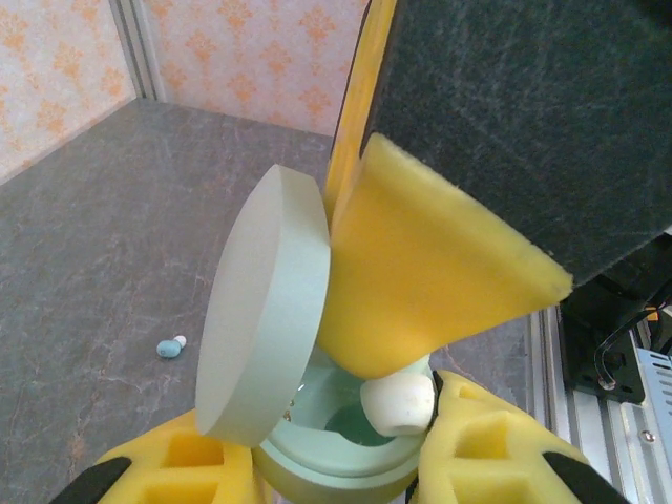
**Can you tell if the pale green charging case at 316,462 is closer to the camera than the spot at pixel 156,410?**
yes

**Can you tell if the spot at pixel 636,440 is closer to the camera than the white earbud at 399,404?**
no

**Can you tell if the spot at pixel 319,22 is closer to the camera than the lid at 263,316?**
no

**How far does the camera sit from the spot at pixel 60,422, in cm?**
That's 34.6 cm.

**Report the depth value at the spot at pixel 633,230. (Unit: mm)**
53 mm or so.

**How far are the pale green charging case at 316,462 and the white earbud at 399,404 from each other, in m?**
About 0.017 m apart.

